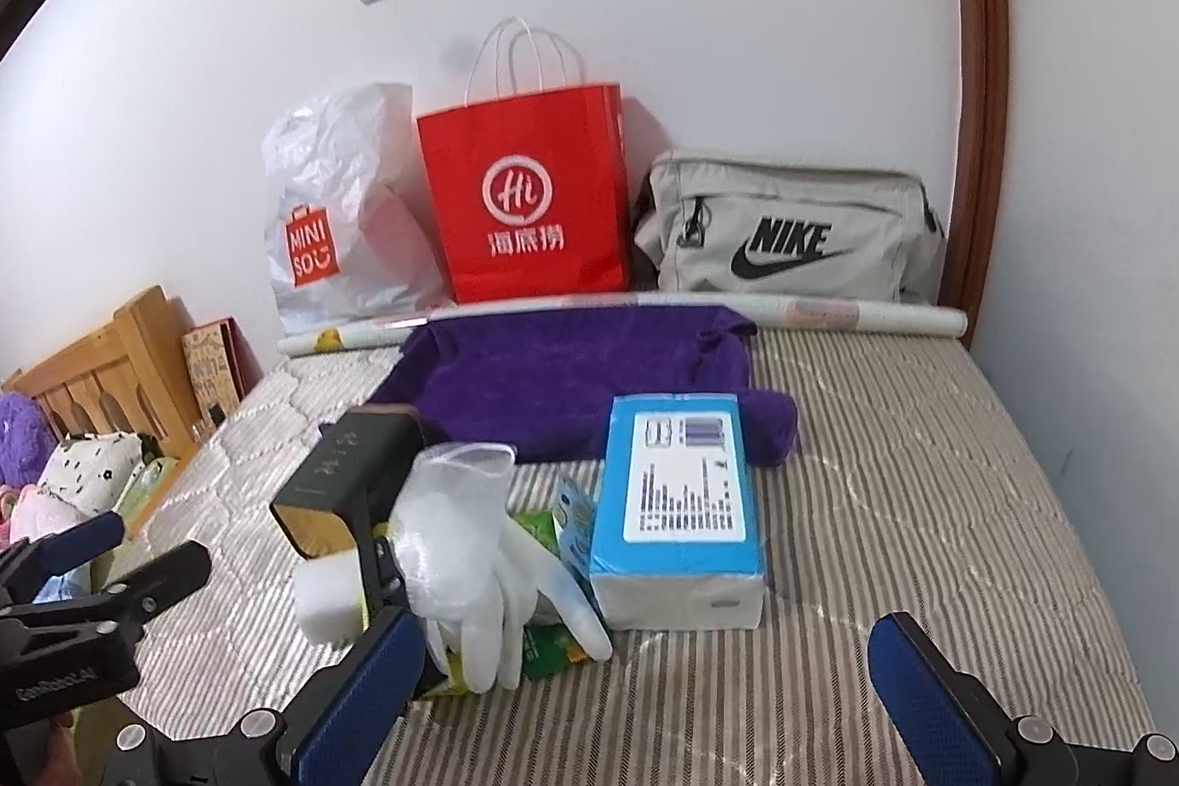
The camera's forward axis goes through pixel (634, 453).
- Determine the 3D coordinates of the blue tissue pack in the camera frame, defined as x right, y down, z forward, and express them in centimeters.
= (1.5, 4.8, 25.8)
